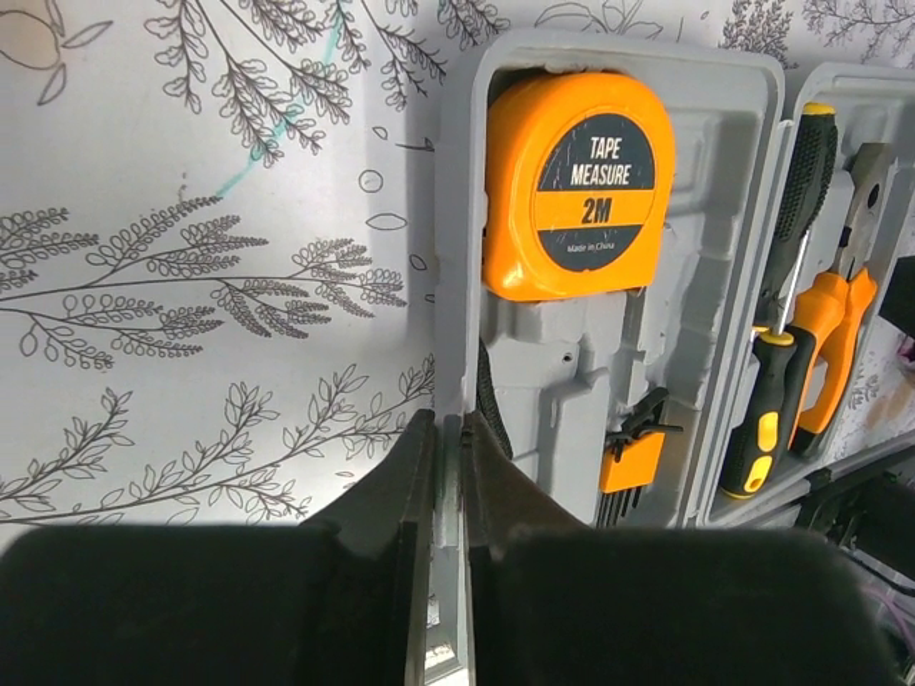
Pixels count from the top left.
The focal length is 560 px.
Operator: If the camera pans steadily, which direction, left or right, makes the black-and-yellow screwdriver at pixel [758, 443] drop out of view soonest?
Options: left | right
Robot: left
Operator: Suppose one were moved onto the camera's line of sight to the other, both keeping their distances. Which of the black-and-yellow screwdriver at pixel [758, 443] or the tape measure at pixel [579, 143] would be blocked?
Options: the tape measure | the black-and-yellow screwdriver
Robot: the black-and-yellow screwdriver
Operator: After a horizontal mirror of the image, is the tape measure at pixel [579, 143] found to the left or right of the black-and-yellow screwdriver at pixel [758, 443]?
Options: left | right
Robot: right
Operator: If someone denied that the tape measure at pixel [579, 143] is farther from the camera than the black-and-yellow screwdriver at pixel [758, 443], would they be wrong or right?
Options: right | wrong
Robot: right
